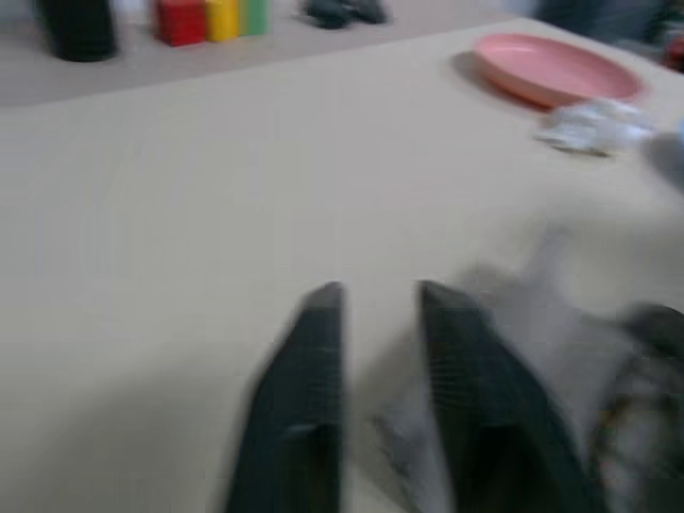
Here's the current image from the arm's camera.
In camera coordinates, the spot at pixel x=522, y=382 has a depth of 2.6 in.
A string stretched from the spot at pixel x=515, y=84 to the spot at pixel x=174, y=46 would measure 14.0 in.
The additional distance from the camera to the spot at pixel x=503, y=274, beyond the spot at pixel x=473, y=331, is 6.3 in.
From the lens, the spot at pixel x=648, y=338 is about 8.1 in away.
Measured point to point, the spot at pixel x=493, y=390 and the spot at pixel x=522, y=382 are 0.2 in apart.
